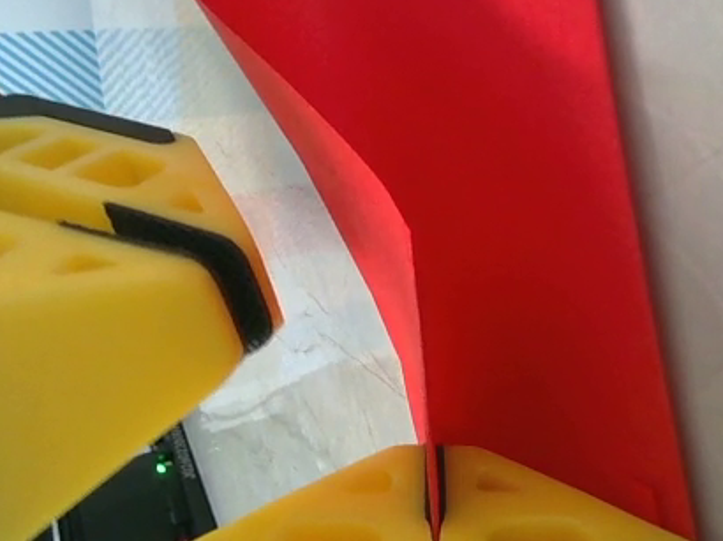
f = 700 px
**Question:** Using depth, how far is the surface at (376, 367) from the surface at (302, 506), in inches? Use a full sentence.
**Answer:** The real-world distance between the surface at (376, 367) and the surface at (302, 506) is approximately 2.5 in.

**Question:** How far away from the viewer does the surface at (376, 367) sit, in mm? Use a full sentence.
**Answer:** The distance from the camera to the surface at (376, 367) is 138 mm.

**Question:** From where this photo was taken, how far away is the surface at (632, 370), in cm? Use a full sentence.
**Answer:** Along the camera's viewing axis, the surface at (632, 370) is 7.0 cm out.

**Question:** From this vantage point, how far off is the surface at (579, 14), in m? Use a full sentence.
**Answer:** The surface at (579, 14) is at a depth of 0.065 m.

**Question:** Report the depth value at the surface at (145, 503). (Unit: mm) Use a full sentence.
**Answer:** The camera is separated from the surface at (145, 503) by 440 mm.

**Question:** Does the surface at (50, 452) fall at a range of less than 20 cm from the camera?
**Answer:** Yep.

